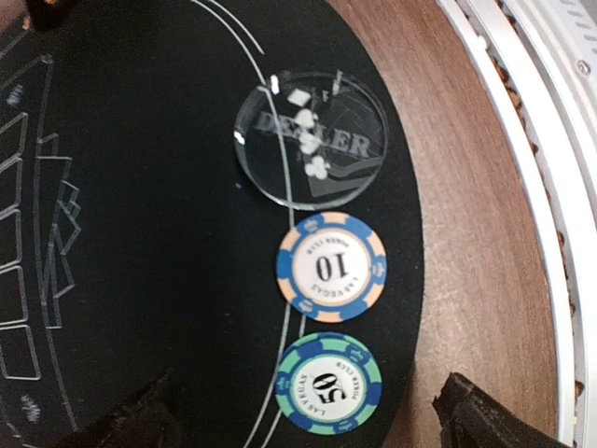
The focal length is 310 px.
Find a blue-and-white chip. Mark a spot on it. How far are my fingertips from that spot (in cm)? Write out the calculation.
Where the fingertips would meet: pixel (310, 396), depth ≈ 9.3 cm
Blue-and-white chip: pixel (332, 263), depth ≈ 11.2 cm
Forward = object depth − fingertip depth = 11.2 − 9.3 = 1.9 cm
Right of the fingertips ≈ 0.8 cm
Down from the fingertips ≈ -4.2 cm
Distance = √(forward² + right² + down²) = √(1.9² + 0.8² + (-4.2)²) = 4.7 cm
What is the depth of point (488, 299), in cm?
11.4
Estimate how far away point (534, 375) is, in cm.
10.8
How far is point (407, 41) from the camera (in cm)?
13.0
